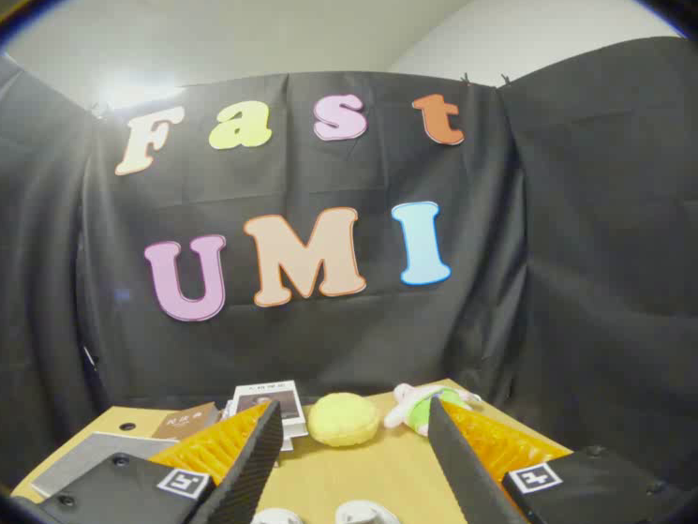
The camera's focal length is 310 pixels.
[request] the table seen at (354, 475) vs the booklet seen at (289, 407), which is further away
a: the booklet b: the table
[reply] a: the booklet
[request] Let me know the depth of the brown card seen at (185, 422).
a: 196.2 cm b: 60.1 cm c: 108.6 cm
[reply] b: 60.1 cm
[request] Could you check which is nearer to the camera, the point at (558, 222) or the round yellow plush seen at (343, 419)?
a: the round yellow plush seen at (343, 419) b: the point at (558, 222)
[reply] a: the round yellow plush seen at (343, 419)
[request] Is the point at (378, 242) less than 51 cm from the camera?
a: No b: Yes
[reply] a: No
[request] Say which is more distant from the camera: the point at (394, 88) or the point at (150, 304).
a: the point at (394, 88) b: the point at (150, 304)
[reply] a: the point at (394, 88)
[request] Work out how far the point at (288, 206) is from the camera's viewpoint.
a: 54.8 cm b: 103.3 cm c: 194.6 cm d: 366.6 cm
[reply] b: 103.3 cm
[request] Checking: how far is the brown card seen at (185, 422) from the table seen at (354, 475)?
a: 45.6 cm b: 32.2 cm c: 22.8 cm
[reply] a: 45.6 cm
[request] How far away does the point at (241, 239) sit from the point where this was shot?
a: 100.4 cm b: 147.5 cm
[reply] a: 100.4 cm
